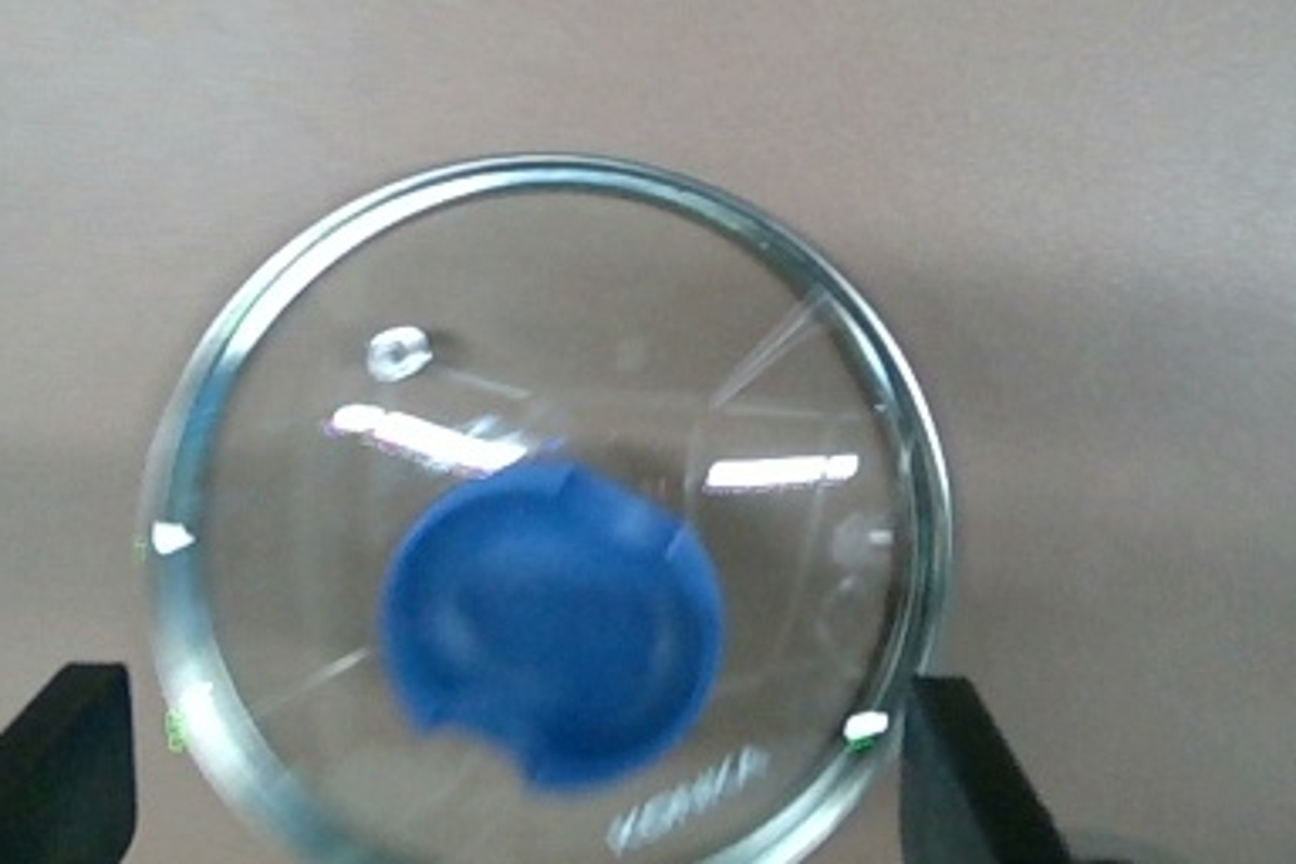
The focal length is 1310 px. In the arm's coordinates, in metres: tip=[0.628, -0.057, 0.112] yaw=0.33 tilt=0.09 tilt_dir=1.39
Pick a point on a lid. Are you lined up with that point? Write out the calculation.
Lid: pixel (548, 494)
Where the gripper would land: (525, 630)
Gap right in the picture ≈ 0.004 m
Gap up in the picture ≈ 0.022 m
Picture right, in the arm's axes = (cos(yaw), sin(yaw)) = (cos(0.33), sin(0.33)) = (0.946, 0.324)
Picture up, in the arm's axes = (-sin(yaw), cos(yaw)) = (-0.324, 0.946)
Move = gap right × picture right + gap up × picture up = 0.004 × (0.946, 0.324) + 0.022 × (-0.324, 0.946) = (-0.003, 0.022) m
Target = tip + move = (0.628, -0.057) + (-0.003, 0.022) = (0.625, -0.035) m
Length of the move = √((-0.003)² + 0.022²) = 0.022 m
Lined up (within 0.02 m)? 0.022 ≥ 0.02, so no
